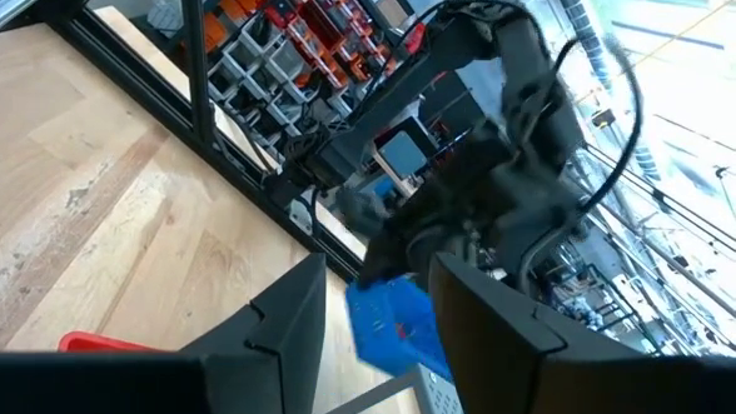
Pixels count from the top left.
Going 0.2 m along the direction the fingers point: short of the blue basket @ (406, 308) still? yes
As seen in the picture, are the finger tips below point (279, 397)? no
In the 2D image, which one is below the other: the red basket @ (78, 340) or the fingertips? the red basket @ (78, 340)
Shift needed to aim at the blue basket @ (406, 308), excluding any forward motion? right: 0.061 m / down: 0.201 m
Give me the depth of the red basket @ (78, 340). about 0.226 m
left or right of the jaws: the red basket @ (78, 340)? left
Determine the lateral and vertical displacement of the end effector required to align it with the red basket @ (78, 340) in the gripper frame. left: 0.157 m / down: 0.098 m
